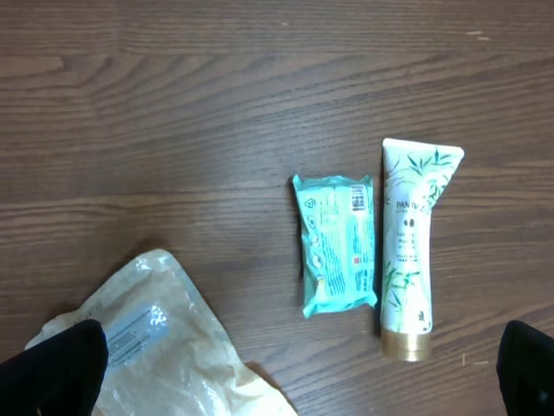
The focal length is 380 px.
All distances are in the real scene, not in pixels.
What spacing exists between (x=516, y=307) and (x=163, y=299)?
0.379 metres

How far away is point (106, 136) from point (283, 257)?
19.3 cm

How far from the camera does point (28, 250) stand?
0.330 m

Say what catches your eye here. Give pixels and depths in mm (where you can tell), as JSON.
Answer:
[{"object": "clear pouch", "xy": [156, 335]}, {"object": "green packet", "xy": [336, 242], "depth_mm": 347}, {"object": "white tube", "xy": [410, 250], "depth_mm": 340}]

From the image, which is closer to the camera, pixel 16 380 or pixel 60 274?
pixel 16 380

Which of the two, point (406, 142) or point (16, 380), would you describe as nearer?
point (16, 380)

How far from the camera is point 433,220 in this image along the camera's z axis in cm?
38.9

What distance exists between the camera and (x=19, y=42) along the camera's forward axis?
12.80 inches

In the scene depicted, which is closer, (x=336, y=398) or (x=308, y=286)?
(x=308, y=286)

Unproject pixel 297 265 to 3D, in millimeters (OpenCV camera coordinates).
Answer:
(20, 56, 367)

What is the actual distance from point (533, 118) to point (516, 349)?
1.382ft

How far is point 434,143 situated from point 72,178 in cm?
35.1

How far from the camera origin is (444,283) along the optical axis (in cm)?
39.3

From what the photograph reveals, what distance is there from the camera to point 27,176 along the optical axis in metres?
0.329

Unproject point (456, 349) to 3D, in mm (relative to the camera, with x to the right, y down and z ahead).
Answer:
(197, 155, 397)

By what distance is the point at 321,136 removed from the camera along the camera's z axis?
14.47 inches

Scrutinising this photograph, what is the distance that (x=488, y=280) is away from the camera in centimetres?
40.1

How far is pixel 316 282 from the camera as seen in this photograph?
1.108 ft
